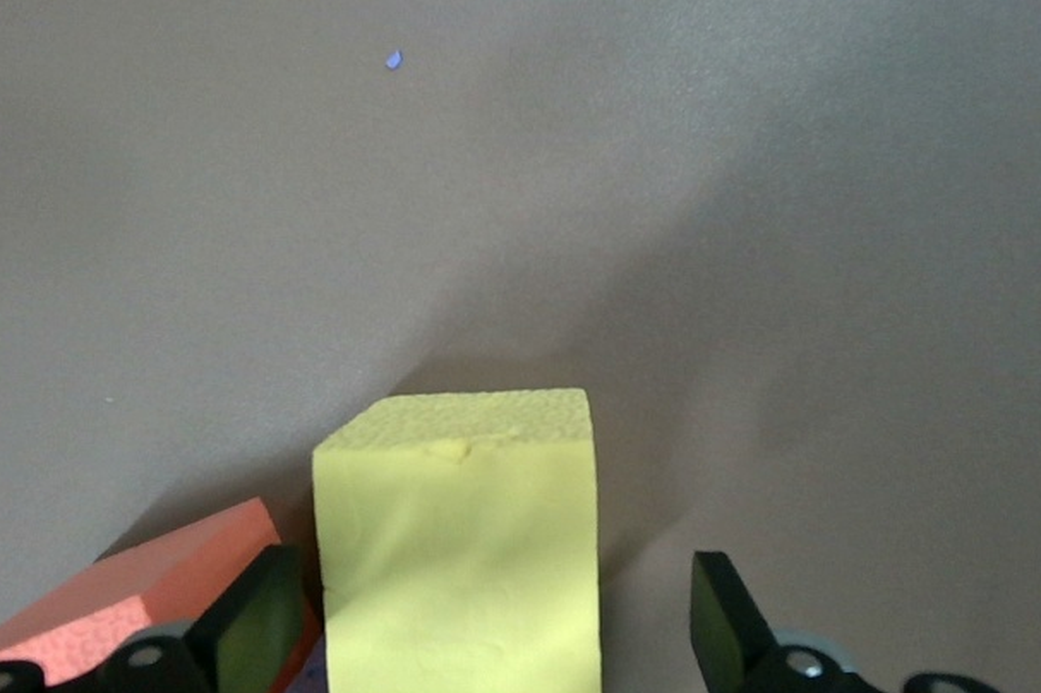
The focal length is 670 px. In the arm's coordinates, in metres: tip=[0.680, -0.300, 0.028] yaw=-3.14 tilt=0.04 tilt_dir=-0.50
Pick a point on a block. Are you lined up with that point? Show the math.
Block: at (458, 503)
Where the gripper would land: (497, 586)
Gap right in the picture ≈ -0.005 m
Gap up in the picture ≈ 0.030 m
Picture right, in the arm's axes = (cos(yaw), sin(yaw)) = (cos(-3.14), sin(-3.14)) = (-1.000, -0.002)
Picture up, in the arm's axes = (-sin(yaw), cos(yaw)) = (0.002, -1.000)
Move = gap right * picture right + gap up * picture up = -0.005 * (-1.000, -0.002) + 0.030 * (0.002, -1.000) = (0.005, -0.030) m
New position = tip + move = (0.680, -0.300) + (0.005, -0.030) = (0.685, -0.330) m
Distance to move = sqrt(0.005^2 + (-0.030)^2) = 0.030 m
Lined up (within 0.02 m)? 0.030 >= 0.02, so no
